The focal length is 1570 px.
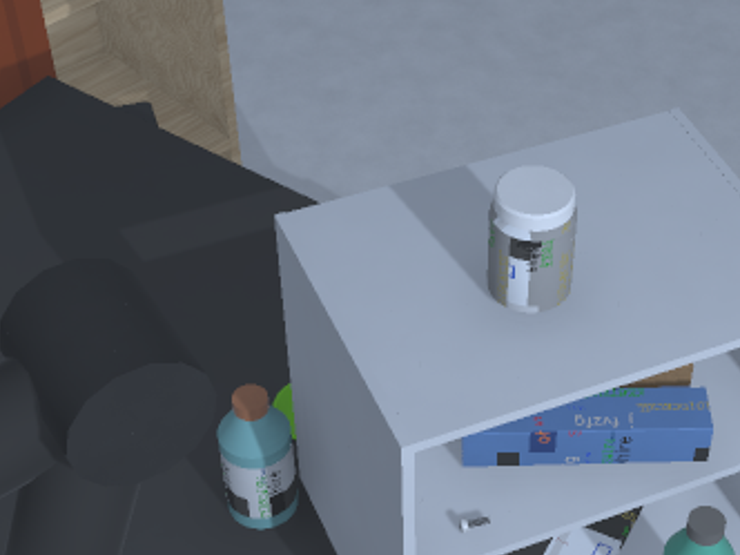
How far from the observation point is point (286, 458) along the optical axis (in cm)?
135.2

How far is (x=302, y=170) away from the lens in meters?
2.728

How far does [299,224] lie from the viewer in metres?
1.214

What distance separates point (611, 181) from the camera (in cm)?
124.3

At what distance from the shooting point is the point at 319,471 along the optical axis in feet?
4.395

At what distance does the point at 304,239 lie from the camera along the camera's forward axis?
120.1cm

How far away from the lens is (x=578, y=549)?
1.344 meters
